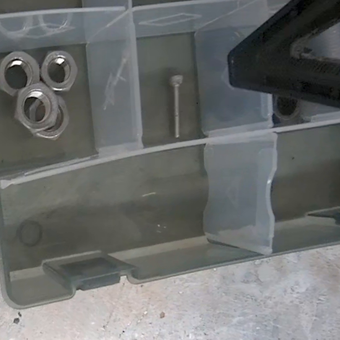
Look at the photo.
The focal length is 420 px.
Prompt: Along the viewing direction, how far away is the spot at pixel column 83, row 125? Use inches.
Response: 10.5 in

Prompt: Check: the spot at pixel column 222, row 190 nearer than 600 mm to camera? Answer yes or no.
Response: Yes

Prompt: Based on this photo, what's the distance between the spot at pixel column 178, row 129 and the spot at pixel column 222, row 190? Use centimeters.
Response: 4.7 cm

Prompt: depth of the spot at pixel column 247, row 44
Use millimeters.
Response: 248 mm

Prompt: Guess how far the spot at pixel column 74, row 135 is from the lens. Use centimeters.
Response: 26.3 cm

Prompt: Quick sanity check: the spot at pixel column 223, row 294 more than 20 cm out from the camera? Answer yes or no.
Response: Yes

